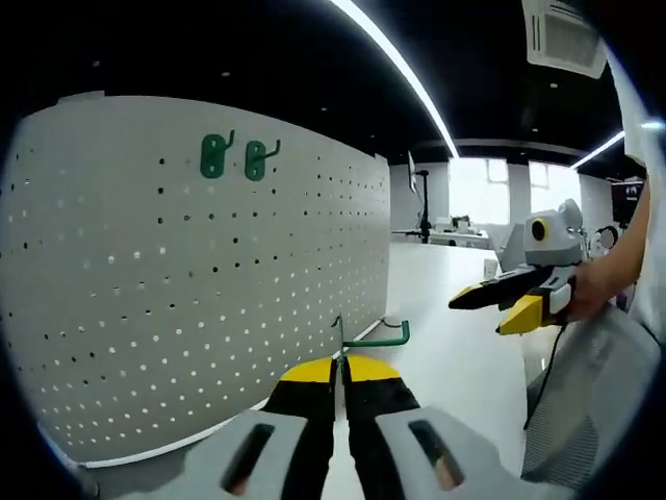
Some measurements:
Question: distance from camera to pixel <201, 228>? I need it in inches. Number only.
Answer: 7.0

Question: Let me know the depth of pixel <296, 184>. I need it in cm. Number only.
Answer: 26.4

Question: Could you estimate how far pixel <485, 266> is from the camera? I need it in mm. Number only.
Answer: 811

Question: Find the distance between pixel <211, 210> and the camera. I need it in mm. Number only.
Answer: 183

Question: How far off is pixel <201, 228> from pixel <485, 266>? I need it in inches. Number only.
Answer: 40.0

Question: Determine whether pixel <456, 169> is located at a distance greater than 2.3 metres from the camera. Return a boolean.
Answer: true

